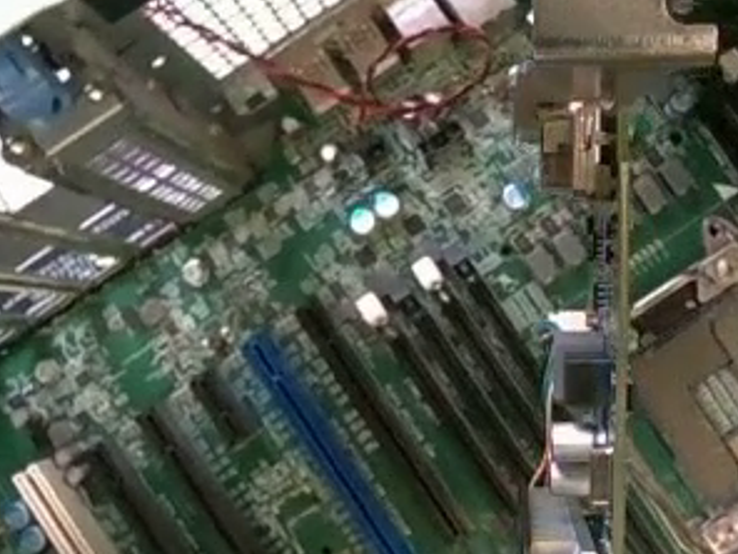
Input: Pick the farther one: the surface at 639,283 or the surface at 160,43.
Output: The surface at 639,283
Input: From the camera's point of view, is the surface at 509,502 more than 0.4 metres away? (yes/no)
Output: No
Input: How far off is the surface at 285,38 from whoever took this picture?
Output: 0.292 metres
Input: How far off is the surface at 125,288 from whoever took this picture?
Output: 0.335 metres
